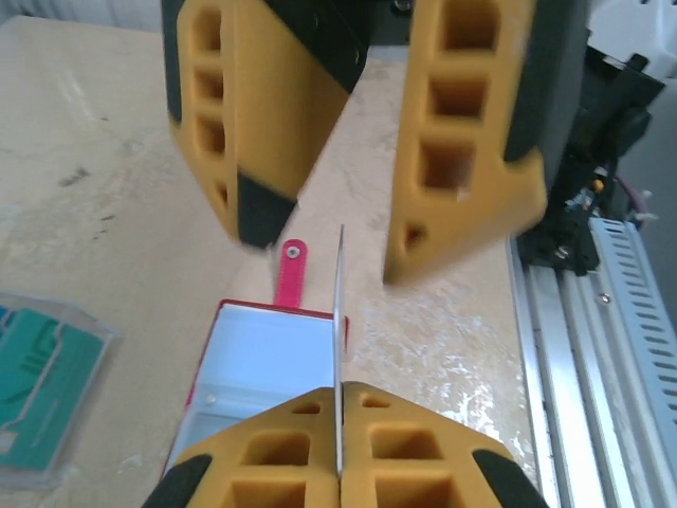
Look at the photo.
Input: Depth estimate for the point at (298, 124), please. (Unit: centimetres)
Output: 12.0 centimeters
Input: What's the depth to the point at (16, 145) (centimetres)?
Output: 44.2 centimeters
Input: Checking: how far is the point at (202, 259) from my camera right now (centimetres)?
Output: 36.1 centimeters
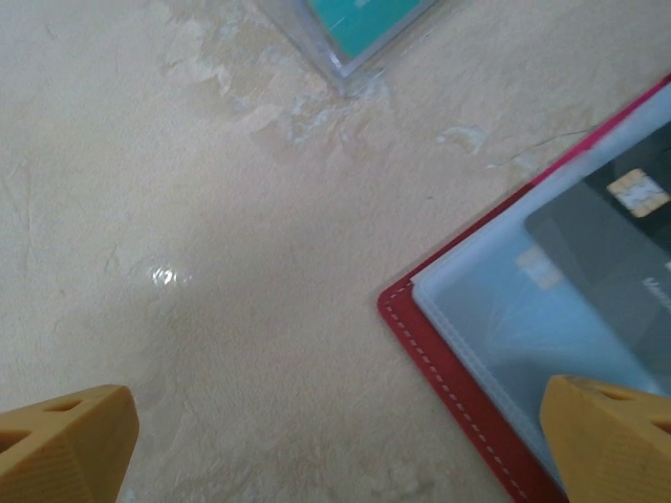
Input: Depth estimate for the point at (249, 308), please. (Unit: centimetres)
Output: 14.3 centimeters
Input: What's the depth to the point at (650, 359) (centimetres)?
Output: 9.4 centimeters
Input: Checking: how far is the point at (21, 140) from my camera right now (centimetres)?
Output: 21.0 centimeters
